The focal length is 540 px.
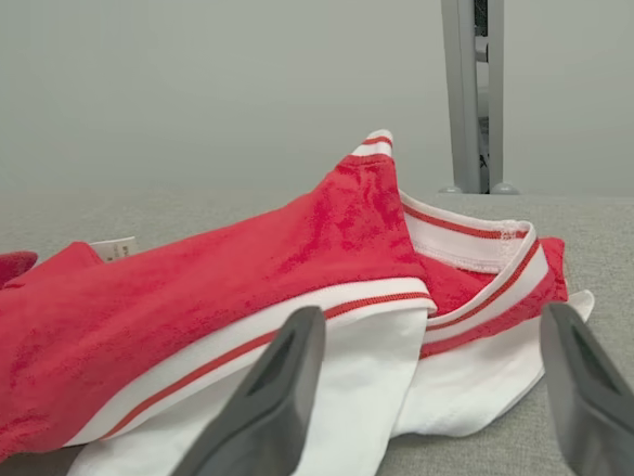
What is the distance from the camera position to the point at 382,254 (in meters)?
0.227

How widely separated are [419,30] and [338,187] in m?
0.422

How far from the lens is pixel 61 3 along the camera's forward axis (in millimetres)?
742

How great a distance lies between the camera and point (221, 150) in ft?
2.535

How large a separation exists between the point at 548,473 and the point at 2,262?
0.291m

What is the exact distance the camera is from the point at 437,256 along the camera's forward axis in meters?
0.230

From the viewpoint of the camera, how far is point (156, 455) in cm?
21.6

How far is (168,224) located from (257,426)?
1.161ft

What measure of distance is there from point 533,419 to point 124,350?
15.4 cm

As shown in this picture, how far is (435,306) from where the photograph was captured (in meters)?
0.207

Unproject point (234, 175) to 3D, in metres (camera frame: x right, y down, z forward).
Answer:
(-0.112, -0.088, 0.785)

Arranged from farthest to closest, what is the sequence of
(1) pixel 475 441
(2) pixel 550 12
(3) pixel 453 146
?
(3) pixel 453 146
(2) pixel 550 12
(1) pixel 475 441

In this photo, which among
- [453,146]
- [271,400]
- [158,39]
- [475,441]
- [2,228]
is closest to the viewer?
[271,400]

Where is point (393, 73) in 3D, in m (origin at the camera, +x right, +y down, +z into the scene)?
(0.090, -0.196, 0.630)

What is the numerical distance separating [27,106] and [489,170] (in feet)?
2.183

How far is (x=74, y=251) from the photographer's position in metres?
0.309

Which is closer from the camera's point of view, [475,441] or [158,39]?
[475,441]

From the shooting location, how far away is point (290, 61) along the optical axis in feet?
2.198

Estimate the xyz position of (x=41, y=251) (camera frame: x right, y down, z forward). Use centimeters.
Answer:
(-19.2, 0.9, 42.1)

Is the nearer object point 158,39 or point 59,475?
point 59,475

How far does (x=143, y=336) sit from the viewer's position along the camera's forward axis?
21.0 centimetres

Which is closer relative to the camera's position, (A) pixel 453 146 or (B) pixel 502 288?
(B) pixel 502 288
